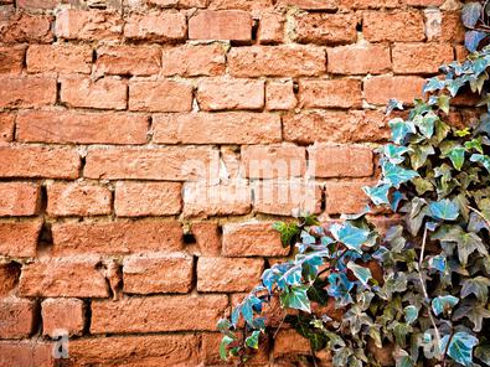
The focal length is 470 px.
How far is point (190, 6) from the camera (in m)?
0.94
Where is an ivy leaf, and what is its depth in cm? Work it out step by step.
Pixel: (460, 347)
Edge pixels: (444, 336), (472, 355)
Size in the image = √((472 − 444)² + (355 − 336)²) = 34 px
Real size ≈ 5.7 cm
Depth = focal length × real size / size in the image = 470 × 5.7 / 34 = 78.8 cm
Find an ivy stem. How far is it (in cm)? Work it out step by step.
Pixel: (424, 287)
Edge pixels: (424, 227), (438, 345)
Size in the image = √((438 − 424)² + (345 − 227)²) = 119 px
Real size ≈ 21.1 cm
Depth = focal length × real size / size in the image = 470 × 21.1 / 119 = 83.3 cm
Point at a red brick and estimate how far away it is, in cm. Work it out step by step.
Pixel: (158, 314)
Edge pixels: (92, 318), (225, 309)
Size in the image = √((225 − 92)² + (318 − 309)²) = 133 px
Real size ≈ 25.1 cm
Depth = focal length × real size / size in the image = 470 × 25.1 / 133 = 88.7 cm
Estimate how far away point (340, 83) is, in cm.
93.8
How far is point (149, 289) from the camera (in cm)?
88.8
